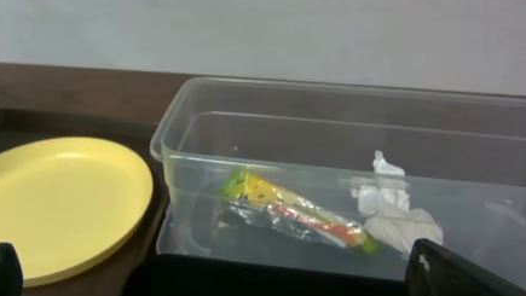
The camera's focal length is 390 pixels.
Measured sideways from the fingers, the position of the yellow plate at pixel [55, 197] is 14.2cm left.
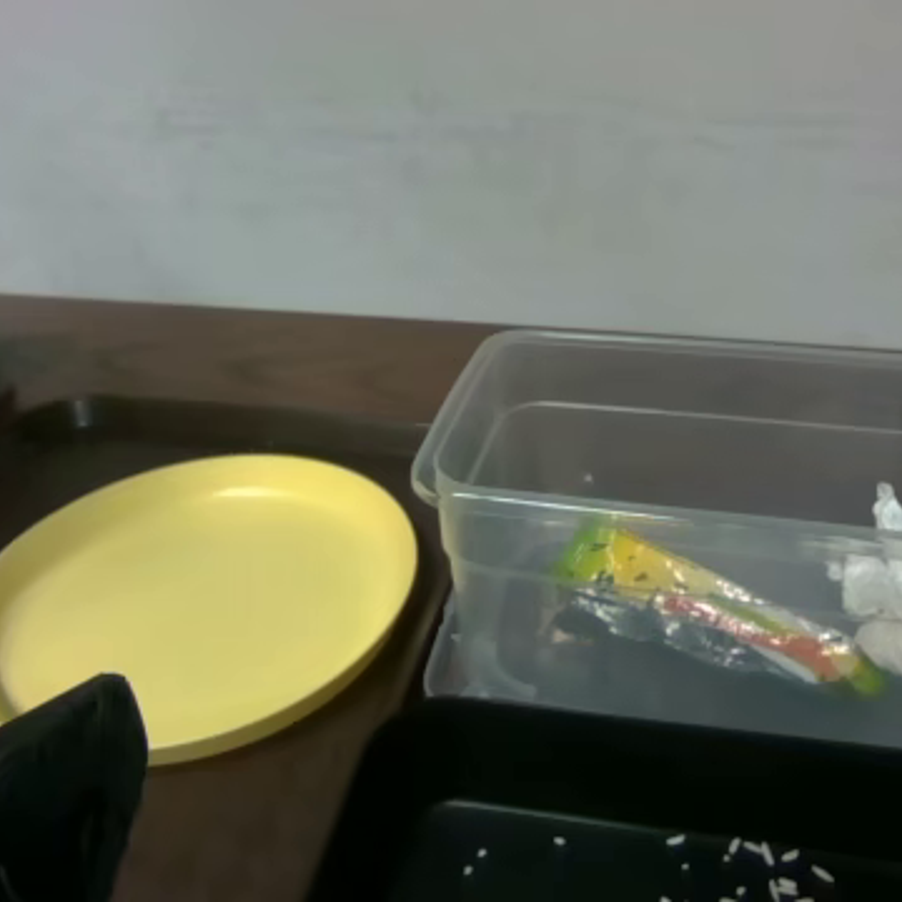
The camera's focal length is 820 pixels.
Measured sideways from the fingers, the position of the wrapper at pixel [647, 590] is 4.0cm right.
